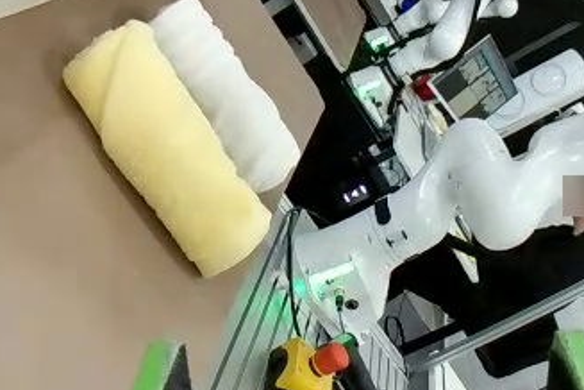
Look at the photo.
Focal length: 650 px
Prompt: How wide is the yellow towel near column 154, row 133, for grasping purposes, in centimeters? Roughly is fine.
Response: I'd say 8 centimeters.

